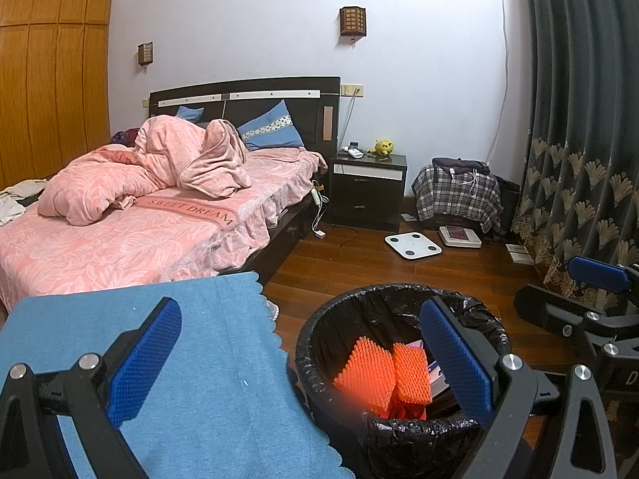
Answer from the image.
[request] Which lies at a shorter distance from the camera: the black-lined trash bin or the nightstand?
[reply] the black-lined trash bin
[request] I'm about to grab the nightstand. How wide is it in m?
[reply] 0.493m
